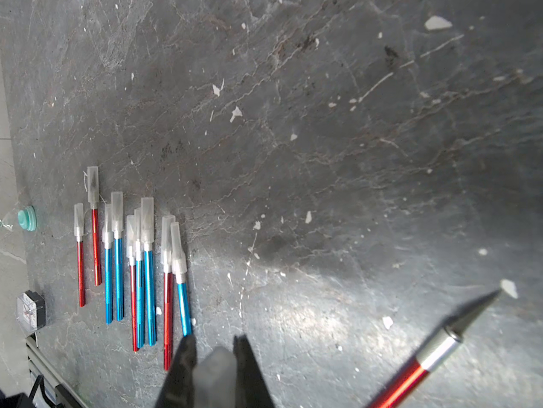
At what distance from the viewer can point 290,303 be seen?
0.636 ft

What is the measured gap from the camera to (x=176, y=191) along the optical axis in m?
0.237

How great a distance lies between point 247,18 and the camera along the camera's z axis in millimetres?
179

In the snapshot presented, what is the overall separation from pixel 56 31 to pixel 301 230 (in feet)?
1.330

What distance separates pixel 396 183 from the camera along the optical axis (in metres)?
0.152

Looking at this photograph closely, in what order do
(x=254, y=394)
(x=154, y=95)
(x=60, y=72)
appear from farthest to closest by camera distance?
(x=60, y=72), (x=154, y=95), (x=254, y=394)

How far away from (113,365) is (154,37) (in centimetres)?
36.0

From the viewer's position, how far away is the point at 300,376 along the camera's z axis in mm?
198

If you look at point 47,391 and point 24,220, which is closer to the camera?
point 24,220

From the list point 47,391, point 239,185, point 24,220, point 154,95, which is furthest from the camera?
point 47,391

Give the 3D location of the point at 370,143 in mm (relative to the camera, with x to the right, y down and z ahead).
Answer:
(48, -29, 155)

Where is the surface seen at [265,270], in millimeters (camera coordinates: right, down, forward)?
(-6, 41, 200)

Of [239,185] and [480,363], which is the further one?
[239,185]

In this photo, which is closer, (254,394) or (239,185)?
(254,394)

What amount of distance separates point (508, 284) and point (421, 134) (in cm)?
6.5

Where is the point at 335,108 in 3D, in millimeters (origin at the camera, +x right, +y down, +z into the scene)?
(32, -48, 161)

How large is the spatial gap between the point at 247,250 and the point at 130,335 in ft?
0.689

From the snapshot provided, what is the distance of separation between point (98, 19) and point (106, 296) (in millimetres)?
291

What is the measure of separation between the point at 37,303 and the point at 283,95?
57.8 cm

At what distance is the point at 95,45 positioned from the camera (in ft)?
0.908

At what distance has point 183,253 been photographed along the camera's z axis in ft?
0.788

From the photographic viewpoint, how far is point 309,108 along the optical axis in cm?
16.7

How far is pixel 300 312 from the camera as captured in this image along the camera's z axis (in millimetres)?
190
